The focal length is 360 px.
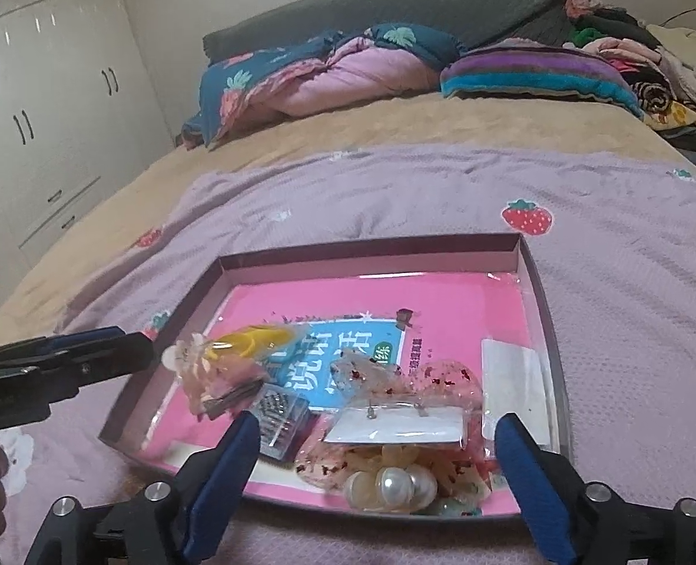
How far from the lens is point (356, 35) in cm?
116.5

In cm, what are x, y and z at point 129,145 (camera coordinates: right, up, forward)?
(-164.1, 106.9, 221.1)

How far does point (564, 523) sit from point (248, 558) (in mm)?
180

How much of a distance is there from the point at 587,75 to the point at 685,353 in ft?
3.311

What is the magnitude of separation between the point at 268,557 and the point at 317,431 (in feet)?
0.289

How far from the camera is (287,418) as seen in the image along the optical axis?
0.211 meters

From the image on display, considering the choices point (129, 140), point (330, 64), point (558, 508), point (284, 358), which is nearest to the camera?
point (558, 508)

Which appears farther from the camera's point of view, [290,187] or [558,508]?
[290,187]

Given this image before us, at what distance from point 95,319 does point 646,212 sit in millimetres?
725

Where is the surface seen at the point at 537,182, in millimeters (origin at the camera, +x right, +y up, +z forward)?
(242, 137, 413)

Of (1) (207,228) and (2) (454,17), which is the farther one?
(2) (454,17)

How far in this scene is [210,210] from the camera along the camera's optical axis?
0.591 metres

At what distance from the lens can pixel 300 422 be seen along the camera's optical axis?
0.219 meters

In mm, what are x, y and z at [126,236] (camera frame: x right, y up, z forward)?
(-521, 122, 734)

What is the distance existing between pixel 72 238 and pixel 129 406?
3.772 ft

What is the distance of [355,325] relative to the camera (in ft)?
0.937

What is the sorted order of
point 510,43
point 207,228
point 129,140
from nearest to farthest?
point 207,228 < point 510,43 < point 129,140

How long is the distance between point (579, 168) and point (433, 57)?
0.857 meters

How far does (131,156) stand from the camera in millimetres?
2240

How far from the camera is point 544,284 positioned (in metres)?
0.269

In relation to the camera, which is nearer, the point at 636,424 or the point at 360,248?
the point at 636,424

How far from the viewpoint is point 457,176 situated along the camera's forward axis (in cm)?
46.6

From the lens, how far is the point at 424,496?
0.138m
